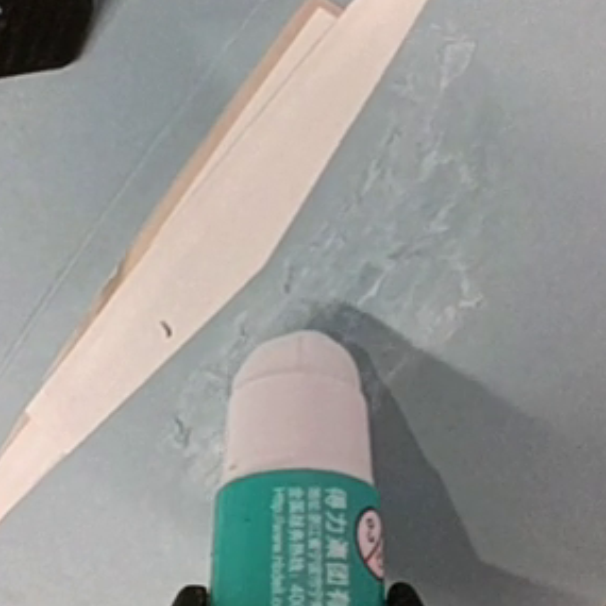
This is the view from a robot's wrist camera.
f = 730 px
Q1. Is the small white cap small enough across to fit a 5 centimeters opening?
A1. Yes

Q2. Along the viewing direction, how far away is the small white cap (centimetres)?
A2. ~9.6 centimeters

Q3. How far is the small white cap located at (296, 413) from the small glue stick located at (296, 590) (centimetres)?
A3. ~2.4 centimeters

